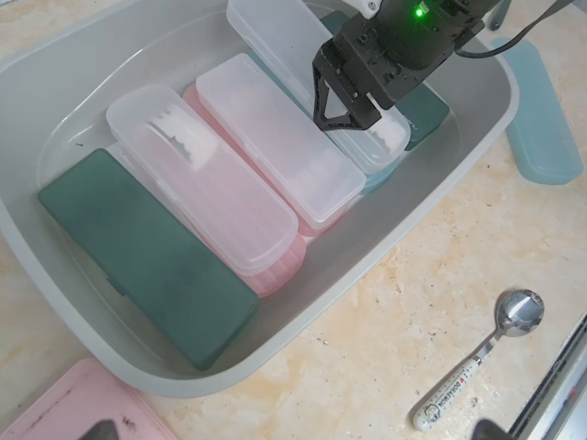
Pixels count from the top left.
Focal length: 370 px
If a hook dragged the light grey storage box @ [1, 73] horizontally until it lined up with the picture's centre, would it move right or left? right
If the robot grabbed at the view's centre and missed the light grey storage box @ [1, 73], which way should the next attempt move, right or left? left
